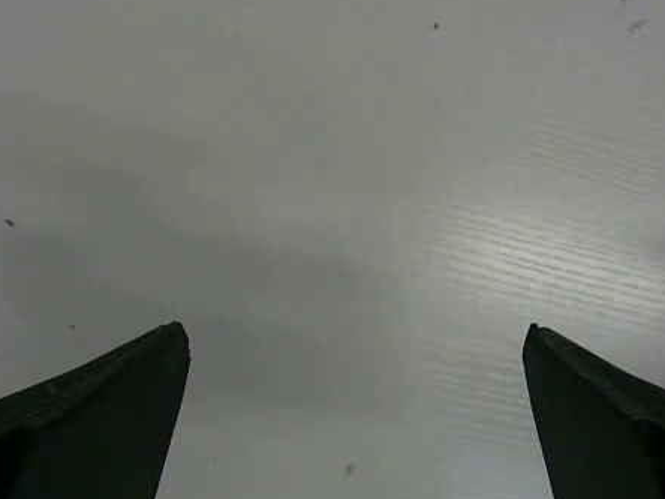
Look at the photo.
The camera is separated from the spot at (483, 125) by 268 mm.
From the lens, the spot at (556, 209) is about 268 mm away.
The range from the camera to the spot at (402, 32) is 268 mm.
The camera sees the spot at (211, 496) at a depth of 279 mm.
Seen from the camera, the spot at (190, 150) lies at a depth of 273 mm.
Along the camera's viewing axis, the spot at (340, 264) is 273 mm out.
